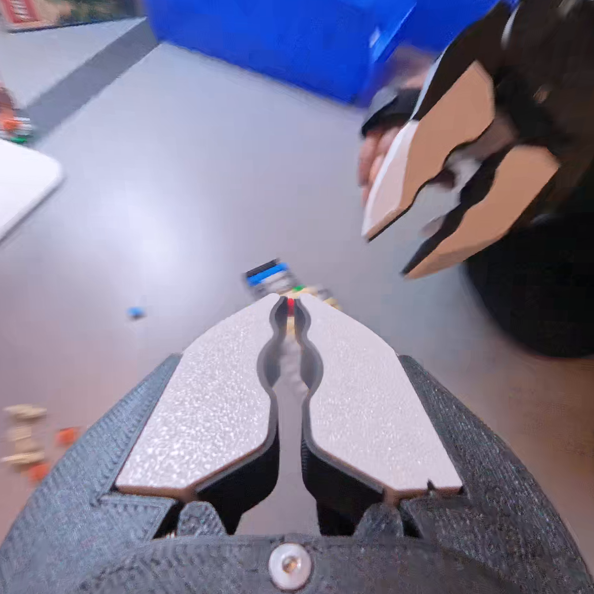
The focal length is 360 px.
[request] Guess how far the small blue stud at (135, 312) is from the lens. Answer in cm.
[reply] About 25.5 cm
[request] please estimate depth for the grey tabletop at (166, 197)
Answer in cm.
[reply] About 32.5 cm
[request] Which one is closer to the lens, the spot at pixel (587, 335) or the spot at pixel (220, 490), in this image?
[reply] The spot at pixel (220, 490)
